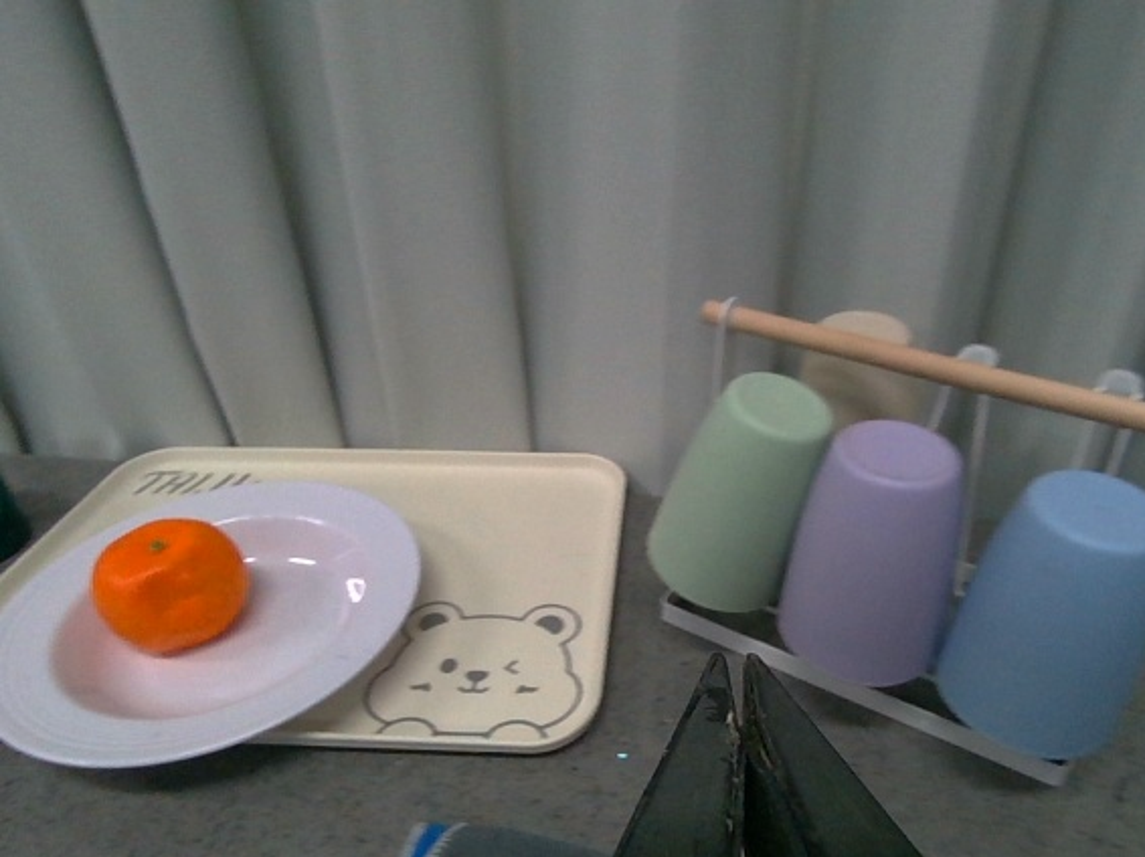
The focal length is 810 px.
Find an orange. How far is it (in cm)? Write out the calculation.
Position in the image: (168, 581)
Edge pixels: (141, 526), (199, 643)
Span in pixels = sqrt((199 - 141)**2 + (643 - 526)**2) = 131 px
Physical span ~ 7.4 cm
Depth = focal length * physical span / span in pixels = 810 * 7.4 / 131 = 45.8 cm
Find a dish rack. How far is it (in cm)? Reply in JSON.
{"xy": [1117, 403], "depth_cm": 35.5}
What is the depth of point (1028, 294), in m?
0.532
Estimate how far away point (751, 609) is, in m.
0.413
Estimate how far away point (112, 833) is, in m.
0.368
